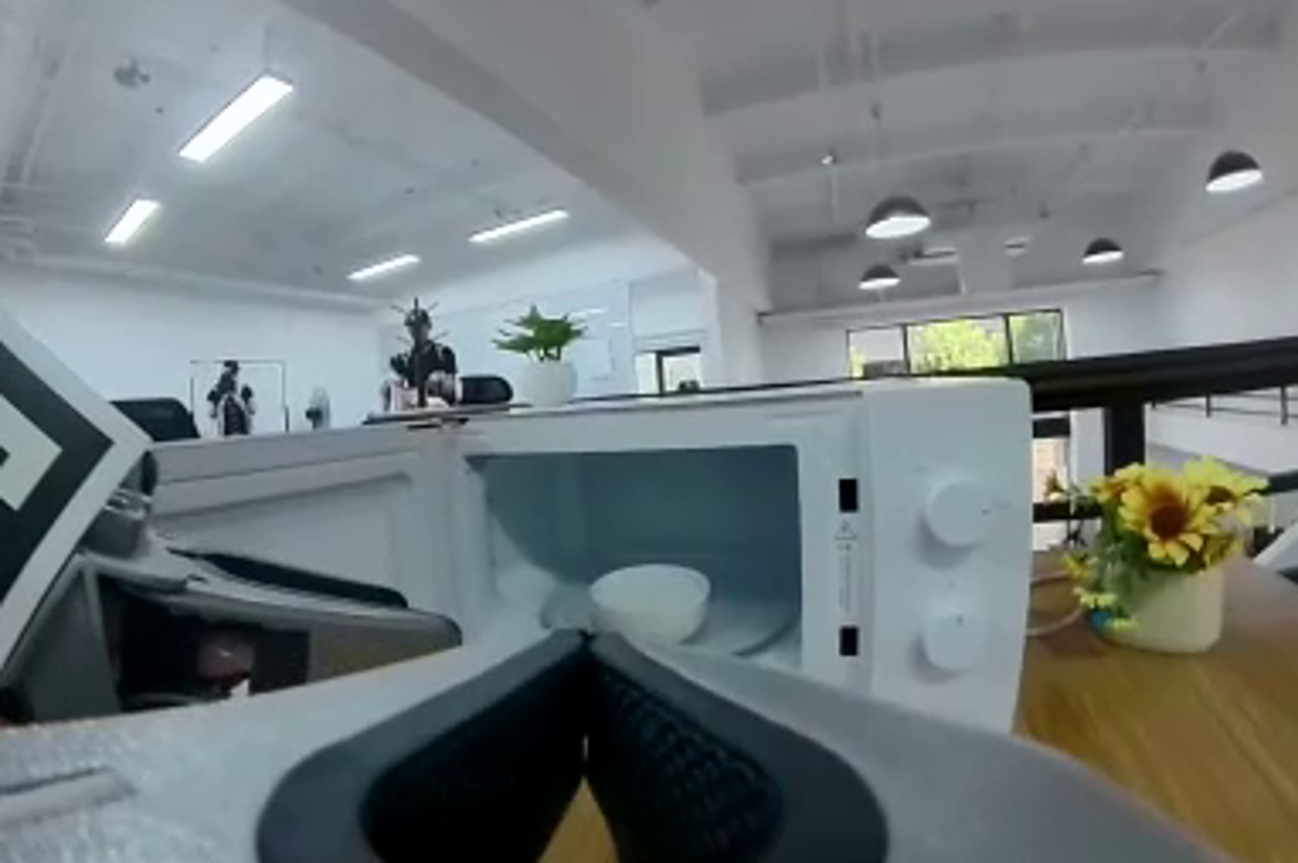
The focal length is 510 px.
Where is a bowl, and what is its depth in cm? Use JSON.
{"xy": [647, 606], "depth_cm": 39.4}
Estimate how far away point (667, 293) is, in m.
5.327
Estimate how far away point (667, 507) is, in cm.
63.1
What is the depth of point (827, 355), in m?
5.554
